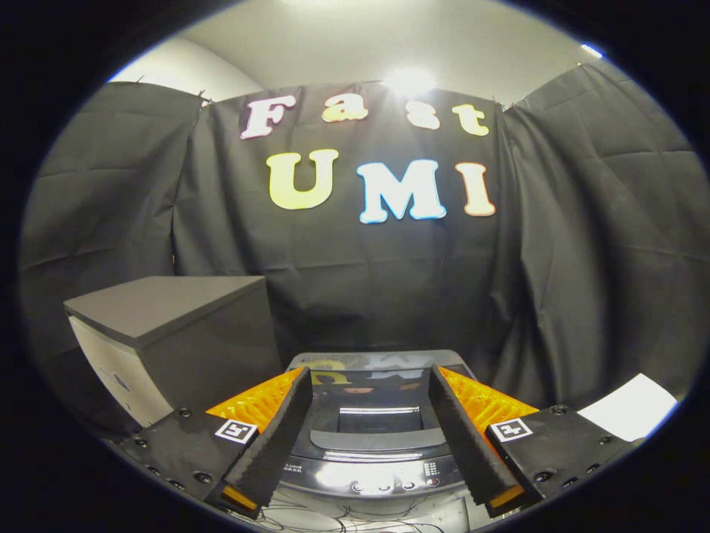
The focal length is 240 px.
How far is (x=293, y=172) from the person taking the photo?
954mm

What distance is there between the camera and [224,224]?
3.020ft

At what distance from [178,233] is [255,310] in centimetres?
83.7

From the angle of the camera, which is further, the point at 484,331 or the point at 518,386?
the point at 484,331

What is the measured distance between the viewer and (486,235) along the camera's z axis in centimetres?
93.2

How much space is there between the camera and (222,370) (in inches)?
10.15

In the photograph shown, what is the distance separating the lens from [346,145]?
95.4 centimetres

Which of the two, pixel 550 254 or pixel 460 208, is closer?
pixel 550 254

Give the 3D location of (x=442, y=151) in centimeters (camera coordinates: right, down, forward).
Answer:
(39.0, -61.3, 92.1)

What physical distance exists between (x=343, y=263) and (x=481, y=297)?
648 mm

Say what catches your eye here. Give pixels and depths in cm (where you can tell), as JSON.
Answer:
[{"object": "grey box", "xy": [191, 332], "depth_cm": 21.4}, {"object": "washing machine lid", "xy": [374, 403]}, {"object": "white sheet", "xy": [631, 407]}]

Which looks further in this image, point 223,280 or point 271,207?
point 271,207

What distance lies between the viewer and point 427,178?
0.92 meters

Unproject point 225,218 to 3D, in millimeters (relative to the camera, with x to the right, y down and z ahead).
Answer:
(-578, -241, 921)

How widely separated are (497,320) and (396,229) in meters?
0.72

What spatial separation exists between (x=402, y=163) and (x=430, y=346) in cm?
92.5

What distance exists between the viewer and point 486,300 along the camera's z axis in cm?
98.3

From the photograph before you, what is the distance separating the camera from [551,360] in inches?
23.37
